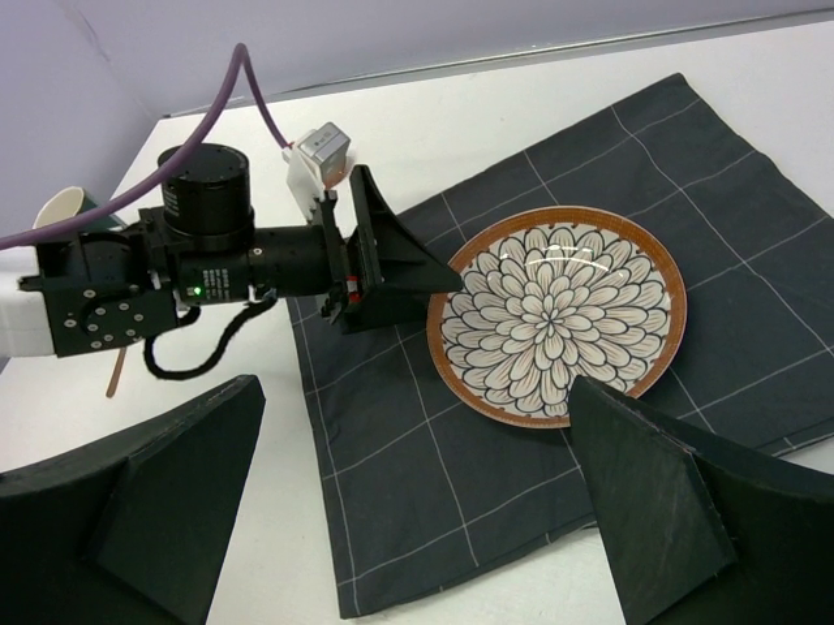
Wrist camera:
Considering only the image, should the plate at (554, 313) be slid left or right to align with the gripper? left
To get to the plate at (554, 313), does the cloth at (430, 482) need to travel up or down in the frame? up
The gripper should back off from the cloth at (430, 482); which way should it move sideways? left
